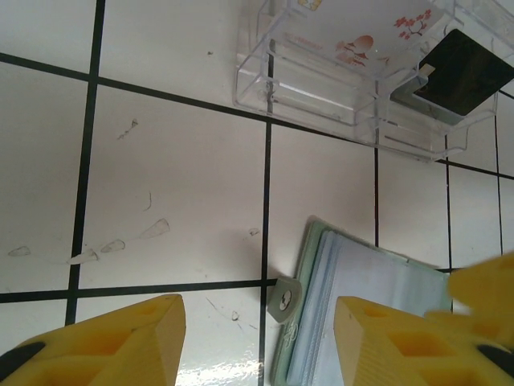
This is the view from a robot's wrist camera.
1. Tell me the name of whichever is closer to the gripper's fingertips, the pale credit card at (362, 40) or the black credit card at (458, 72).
The pale credit card.
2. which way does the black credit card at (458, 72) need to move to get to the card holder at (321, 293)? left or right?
Left.
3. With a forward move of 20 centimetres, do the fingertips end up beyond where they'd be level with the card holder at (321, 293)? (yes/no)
Yes.
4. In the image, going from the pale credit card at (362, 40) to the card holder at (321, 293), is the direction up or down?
Down.
